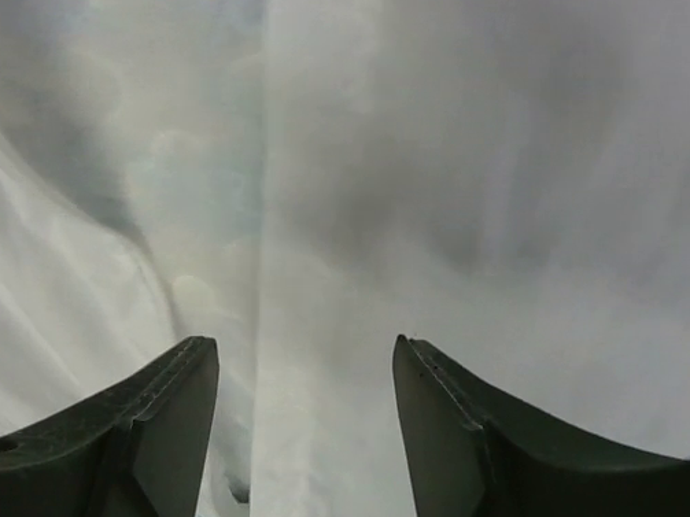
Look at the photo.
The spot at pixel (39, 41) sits 5.8 inches from the camera.
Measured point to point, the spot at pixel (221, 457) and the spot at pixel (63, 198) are 6.4 inches apart.
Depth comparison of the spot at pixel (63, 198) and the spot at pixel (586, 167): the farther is the spot at pixel (63, 198).
